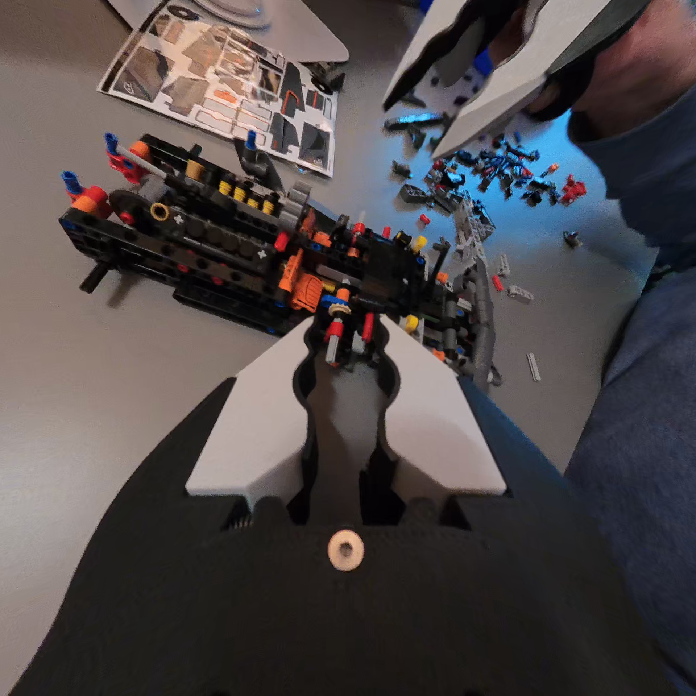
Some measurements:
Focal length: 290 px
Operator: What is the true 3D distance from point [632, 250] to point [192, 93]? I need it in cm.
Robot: Approximately 57.6 centimetres.
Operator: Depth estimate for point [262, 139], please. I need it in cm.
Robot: Approximately 22.6 centimetres.
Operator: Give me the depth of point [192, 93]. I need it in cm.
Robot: Approximately 21.8 centimetres.
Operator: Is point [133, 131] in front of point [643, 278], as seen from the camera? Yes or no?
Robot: Yes.
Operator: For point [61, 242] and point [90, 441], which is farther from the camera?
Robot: Point [61, 242].
